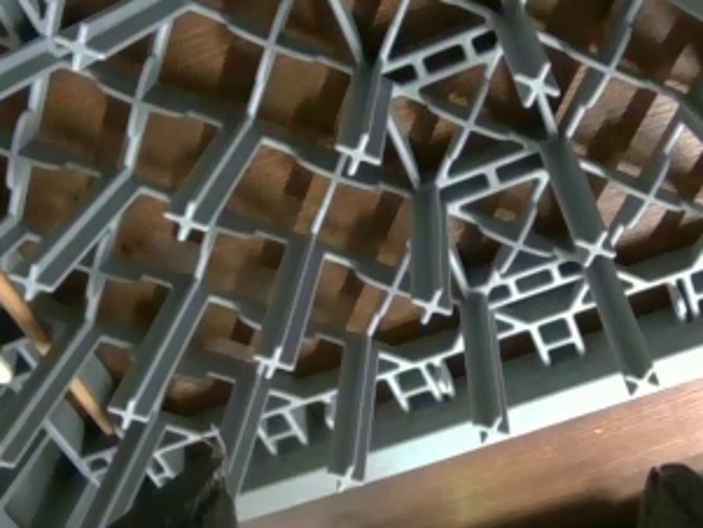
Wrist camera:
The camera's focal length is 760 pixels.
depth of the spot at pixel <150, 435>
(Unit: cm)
35.1 centimeters

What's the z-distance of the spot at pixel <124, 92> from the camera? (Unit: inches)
10.9 inches

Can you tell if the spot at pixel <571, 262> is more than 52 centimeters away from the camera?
no

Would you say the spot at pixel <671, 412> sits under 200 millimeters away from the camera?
no

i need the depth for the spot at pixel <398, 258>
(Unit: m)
0.322 meters

